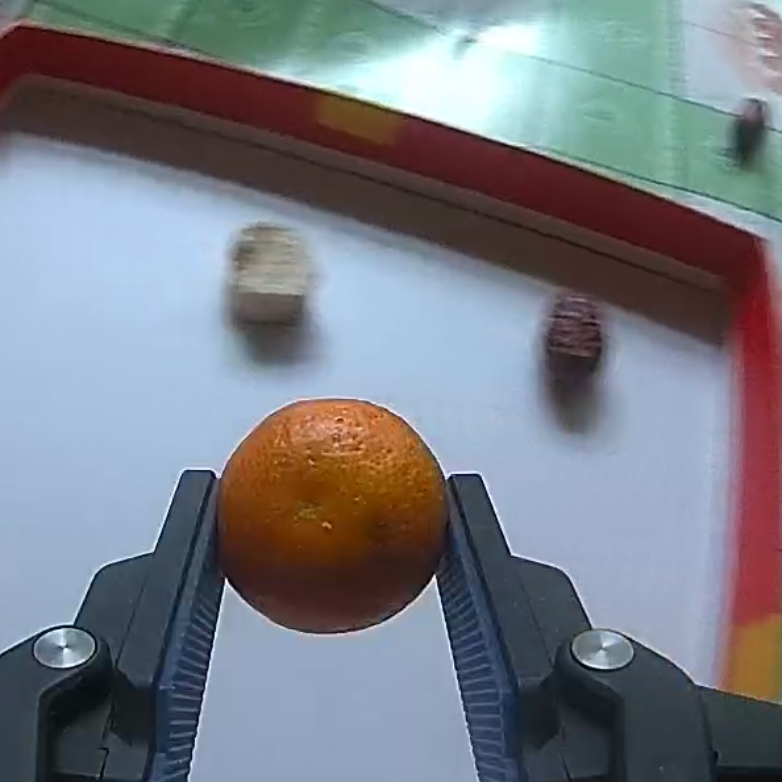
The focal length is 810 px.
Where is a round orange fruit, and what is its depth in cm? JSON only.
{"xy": [332, 515], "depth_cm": 10.1}
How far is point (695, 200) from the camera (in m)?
0.280
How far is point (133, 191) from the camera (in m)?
0.249
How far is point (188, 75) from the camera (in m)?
0.258
